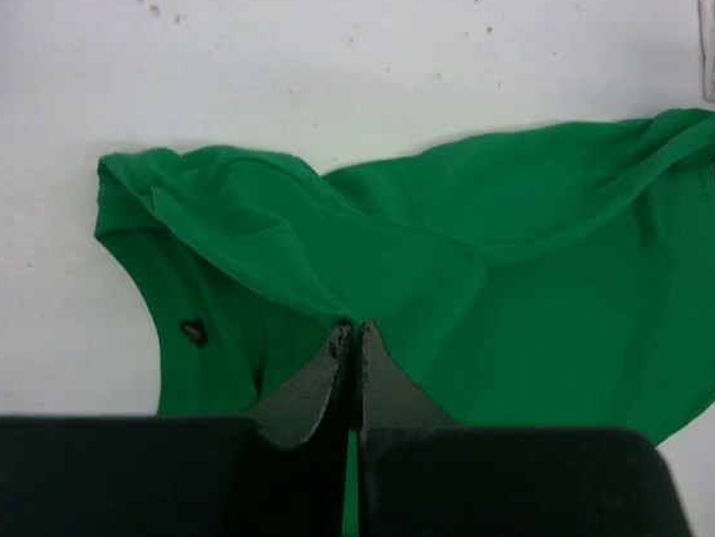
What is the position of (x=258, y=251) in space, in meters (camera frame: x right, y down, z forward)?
(-0.053, -0.009, 0.271)

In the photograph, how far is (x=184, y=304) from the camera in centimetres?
31.5

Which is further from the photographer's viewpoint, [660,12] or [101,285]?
[660,12]

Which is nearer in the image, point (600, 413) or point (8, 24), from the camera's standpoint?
point (8, 24)

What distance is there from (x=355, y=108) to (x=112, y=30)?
0.531 feet

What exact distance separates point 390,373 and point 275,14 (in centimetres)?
32.2

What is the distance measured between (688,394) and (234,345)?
43.6 cm

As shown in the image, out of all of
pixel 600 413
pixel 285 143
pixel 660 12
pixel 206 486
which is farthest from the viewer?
pixel 660 12

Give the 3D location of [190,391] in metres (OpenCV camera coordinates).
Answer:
(-0.103, 0.076, 0.312)

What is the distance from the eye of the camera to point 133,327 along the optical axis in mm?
306

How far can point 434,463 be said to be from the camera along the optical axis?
32 millimetres

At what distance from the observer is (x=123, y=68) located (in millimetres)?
313

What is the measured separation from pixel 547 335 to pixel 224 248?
279 mm

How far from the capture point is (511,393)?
0.396 metres

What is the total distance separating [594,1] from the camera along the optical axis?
45.8 cm

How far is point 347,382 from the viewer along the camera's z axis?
0.350ft

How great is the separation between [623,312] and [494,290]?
0.145 metres

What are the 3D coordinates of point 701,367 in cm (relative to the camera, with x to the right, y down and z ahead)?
(34.4, 9.9, 47.7)

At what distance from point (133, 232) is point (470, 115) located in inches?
10.50

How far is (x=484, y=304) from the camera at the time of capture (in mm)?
391

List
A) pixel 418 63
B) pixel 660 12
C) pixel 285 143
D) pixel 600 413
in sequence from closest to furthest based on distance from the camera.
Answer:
pixel 285 143 → pixel 418 63 → pixel 600 413 → pixel 660 12

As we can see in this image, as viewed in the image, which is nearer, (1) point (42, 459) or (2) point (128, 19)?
(1) point (42, 459)

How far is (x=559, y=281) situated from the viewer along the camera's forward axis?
41.9 cm
